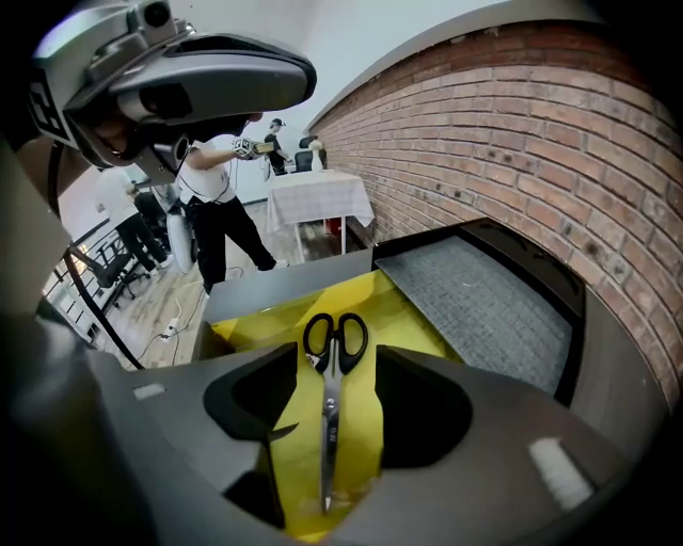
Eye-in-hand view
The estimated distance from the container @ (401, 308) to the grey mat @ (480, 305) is 91 millimeters.
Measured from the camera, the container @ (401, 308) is 190 millimeters away.
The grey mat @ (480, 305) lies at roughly 116 millimeters from the camera.
